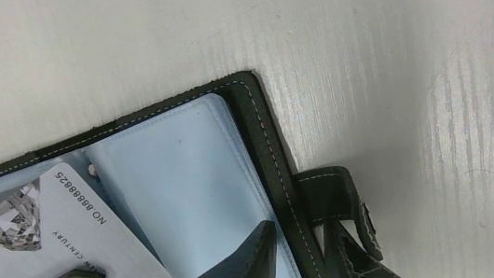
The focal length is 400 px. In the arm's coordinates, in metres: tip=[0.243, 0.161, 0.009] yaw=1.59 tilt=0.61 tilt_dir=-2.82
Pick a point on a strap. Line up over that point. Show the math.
Strap: pixel (325, 184)
Going straight down, the gripper lands at: (298, 226)
Gap right in the image ≈ 0.009 m
Gap up in the image ≈ 0.018 m
Image right, in the arm's axes = (cos(yaw), sin(yaw)) = (cos(1.59), sin(1.59)) = (-0.019, 1.000)
Image up, in the arm's axes = (-sin(yaw), cos(yaw)) = (-1.000, -0.019)
Move = gap right × image right + gap up × image up = 0.009 × (-0.019, 1.000) + 0.018 × (-1.000, -0.019) = (-0.018, 0.009) m
Target = tip + move = (0.243, 0.161) + (-0.018, 0.009) = (0.225, 0.170) m
Distance to move = √((-0.018)² + 0.009²) = 0.02012 m
Lined up to begin with (within 0.02 m)? 0.02012 ≥ 0.02, so no
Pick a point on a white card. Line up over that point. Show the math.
White card: pixel (50, 231)
Going straight down, the gripper lands at: (298, 226)
Gap right in the image ≈ -0.096 m
Gap up in the image ≈ -0.004 m
Image right, in the arm's axes = (cos(yaw), sin(yaw)) = (cos(1.59), sin(1.59)) = (-0.019, 1.000)
Image up, in the arm's axes = (-sin(yaw), cos(yaw)) = (-1.000, -0.019)
Move = gap right × image right + gap up × image up = -0.096 × (-0.019, 1.000) + (-0.004) × (-1.000, -0.019) = (0.006, -0.096) m
Target = tip + move = (0.243, 0.161) + (0.006, -0.096) = (0.249, 0.065) m
Distance to move = √(0.006² + (-0.096)²) = 0.096 m
Lined up to begin with (within 0.02 m)? 0.096 ≥ 0.02, so no
